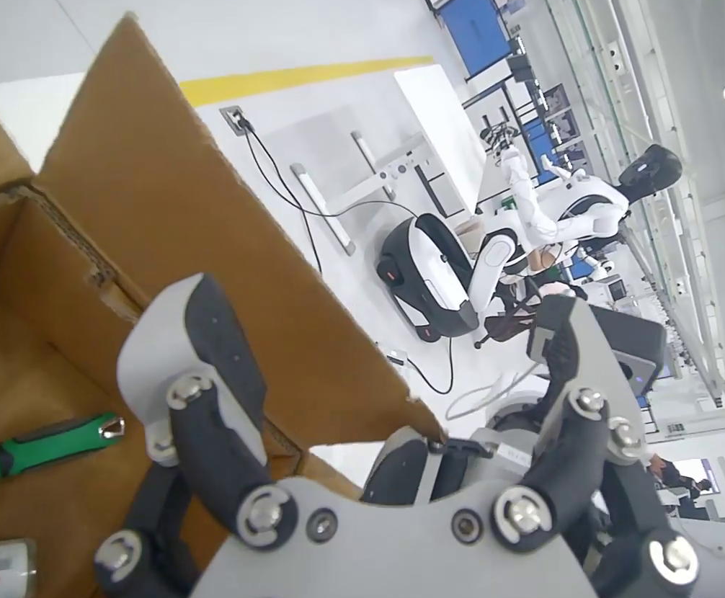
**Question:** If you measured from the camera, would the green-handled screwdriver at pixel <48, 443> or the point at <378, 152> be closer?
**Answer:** I'd say the green-handled screwdriver at pixel <48, 443>.

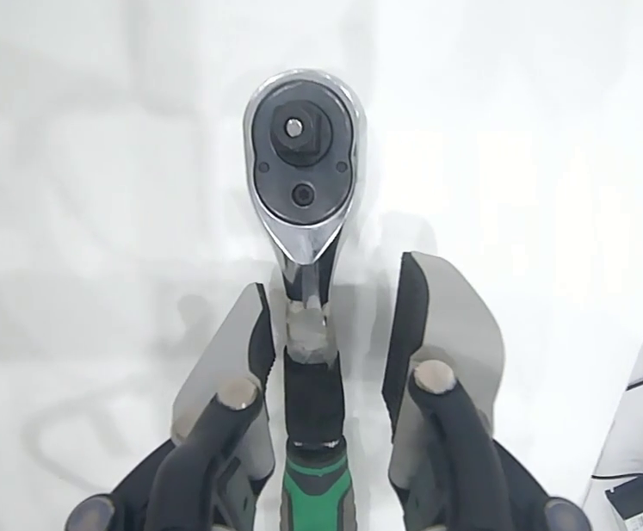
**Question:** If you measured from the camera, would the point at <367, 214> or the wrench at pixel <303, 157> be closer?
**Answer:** I'd say the wrench at pixel <303, 157>.

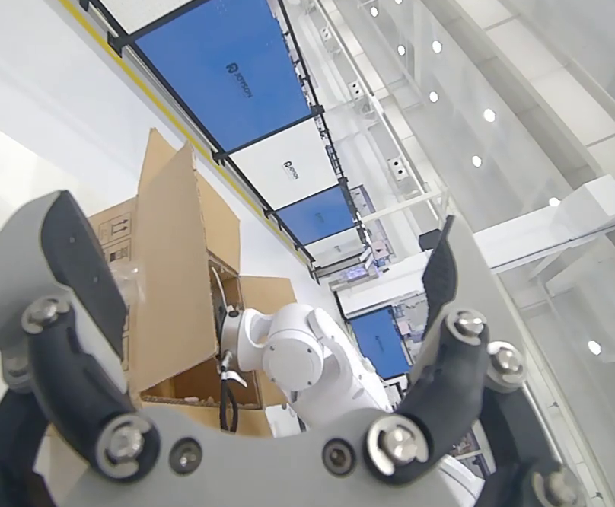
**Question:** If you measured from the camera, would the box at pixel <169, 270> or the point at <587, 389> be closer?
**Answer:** I'd say the box at pixel <169, 270>.

